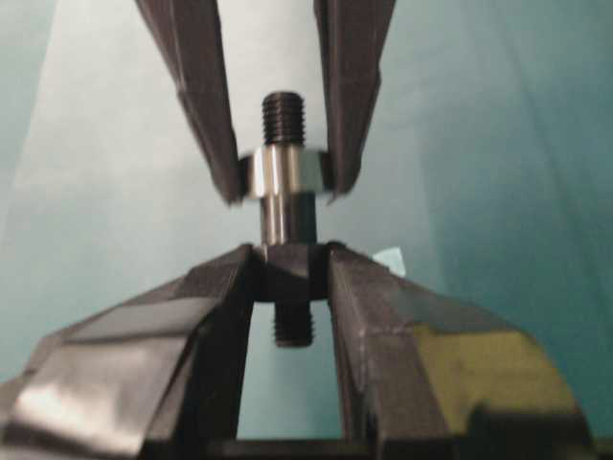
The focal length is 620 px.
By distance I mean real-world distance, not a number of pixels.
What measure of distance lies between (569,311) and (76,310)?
0.622ft

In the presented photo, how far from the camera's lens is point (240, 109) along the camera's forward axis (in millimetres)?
272

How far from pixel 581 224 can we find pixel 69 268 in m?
0.205

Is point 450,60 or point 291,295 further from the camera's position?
point 450,60

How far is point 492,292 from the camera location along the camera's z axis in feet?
0.732

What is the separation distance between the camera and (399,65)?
264 millimetres

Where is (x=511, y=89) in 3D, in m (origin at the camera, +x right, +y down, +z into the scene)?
(0.083, -0.059, 0.247)

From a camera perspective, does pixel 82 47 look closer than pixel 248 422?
No

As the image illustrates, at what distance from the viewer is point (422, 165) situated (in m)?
0.245

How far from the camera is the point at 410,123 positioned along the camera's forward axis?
0.252 m

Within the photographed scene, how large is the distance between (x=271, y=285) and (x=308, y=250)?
1.3 centimetres

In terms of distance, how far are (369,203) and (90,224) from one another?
0.402ft

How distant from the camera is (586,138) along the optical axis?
23.1cm

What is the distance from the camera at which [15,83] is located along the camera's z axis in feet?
1.014

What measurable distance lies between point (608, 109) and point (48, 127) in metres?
0.245

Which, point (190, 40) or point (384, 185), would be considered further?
point (384, 185)

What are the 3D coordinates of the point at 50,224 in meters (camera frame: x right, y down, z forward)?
(-0.112, -0.006, 0.276)

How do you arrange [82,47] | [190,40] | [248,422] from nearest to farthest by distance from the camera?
[190,40], [248,422], [82,47]

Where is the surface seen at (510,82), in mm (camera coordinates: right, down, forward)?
(83, -62, 248)

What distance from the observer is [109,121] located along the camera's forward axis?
0.964 ft

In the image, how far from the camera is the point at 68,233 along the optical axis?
0.896 ft

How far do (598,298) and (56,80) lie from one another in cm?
26.2

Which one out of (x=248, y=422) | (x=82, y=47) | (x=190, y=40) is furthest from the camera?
(x=82, y=47)
